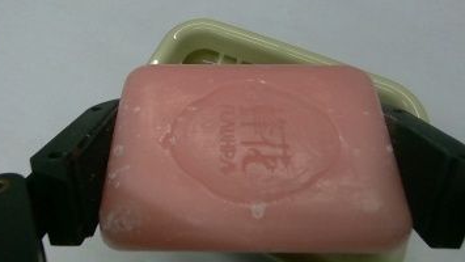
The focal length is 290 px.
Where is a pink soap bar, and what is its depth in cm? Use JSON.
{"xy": [252, 168], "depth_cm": 6.9}
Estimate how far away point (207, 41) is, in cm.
14.4
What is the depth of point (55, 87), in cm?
17.0
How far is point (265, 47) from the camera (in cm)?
13.3
